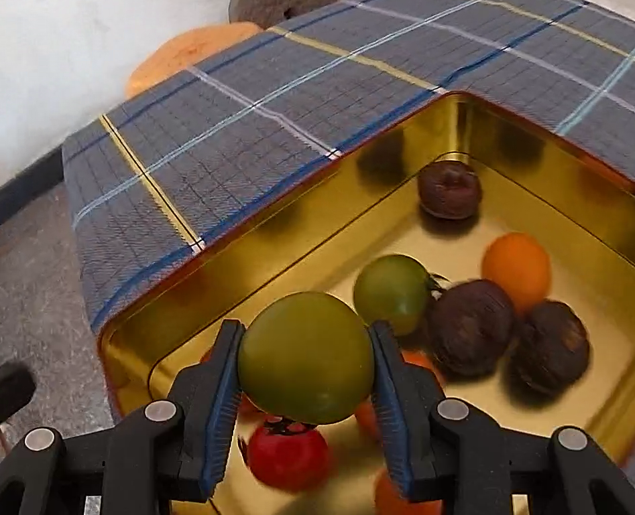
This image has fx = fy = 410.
the spot at column 139, row 169 depth (from camera)	309 millimetres.
sensor-to-spot at column 410, row 439 distance	74 millimetres.
range to the spot at column 152, row 438	69 millimetres.
the spot at column 244, row 11 z distance from camera	1333 millimetres.
the spot at column 25, row 98 depth from viewpoint	1148 millimetres.
